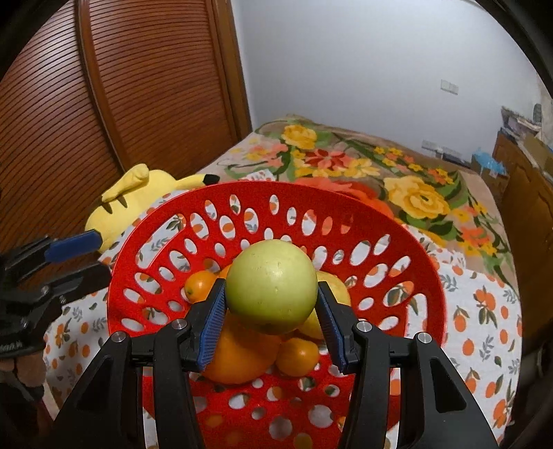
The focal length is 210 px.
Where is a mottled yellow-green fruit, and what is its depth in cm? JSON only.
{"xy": [310, 328], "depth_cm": 15.4}
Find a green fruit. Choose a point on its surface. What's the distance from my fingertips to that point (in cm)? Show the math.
Where the fingertips would meet: pixel (272, 287), depth ≈ 12.9 cm
Green fruit: pixel (271, 279), depth ≈ 9.8 cm
Ahead = object depth − fingertip depth = 9.8 − 12.9 = -3.1 cm
Right of the fingertips ≈ -0.1 cm
Down from the fingertips ≈ -1.3 cm
Distance = √(ahead² + right² + down²) = √((-3.1)² + (-0.1)² + (-1.3)²) = 3.4 cm
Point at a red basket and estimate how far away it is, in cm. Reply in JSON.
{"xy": [277, 410], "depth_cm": 11.0}
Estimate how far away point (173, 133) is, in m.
0.831
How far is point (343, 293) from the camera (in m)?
0.160
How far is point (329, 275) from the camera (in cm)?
17.6
